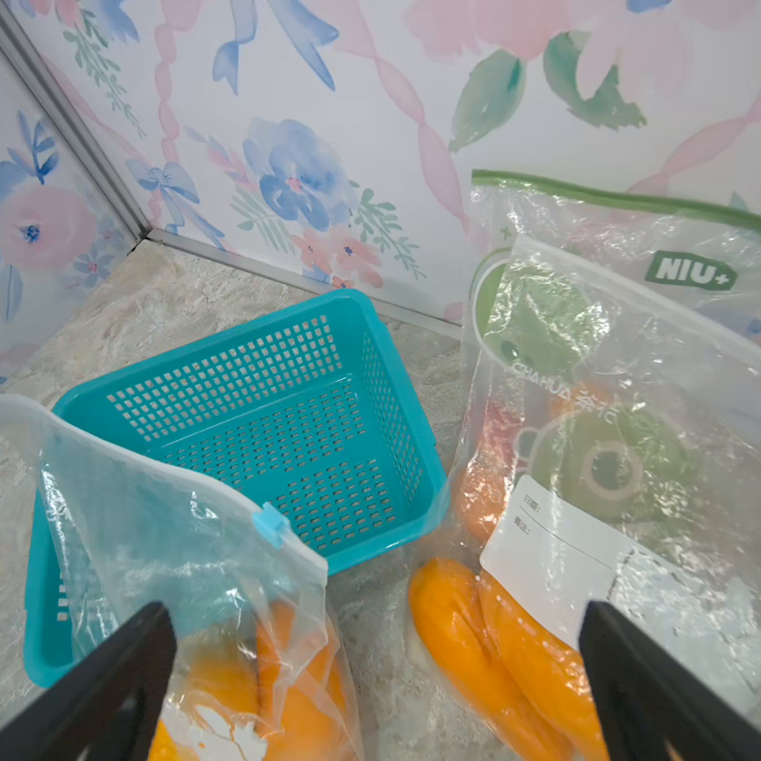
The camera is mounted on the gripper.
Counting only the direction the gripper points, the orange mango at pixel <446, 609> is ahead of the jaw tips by 15.9 centimeters.
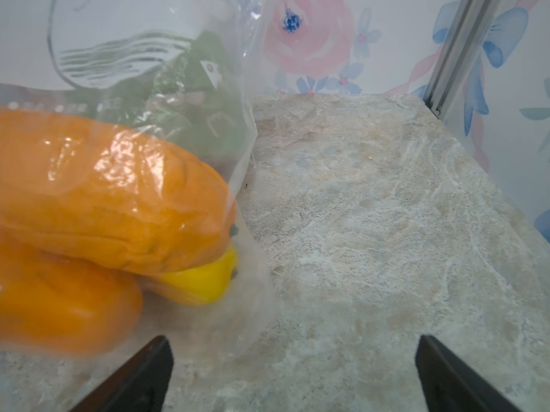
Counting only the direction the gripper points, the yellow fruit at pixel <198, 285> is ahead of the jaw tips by 4.6 centimeters.
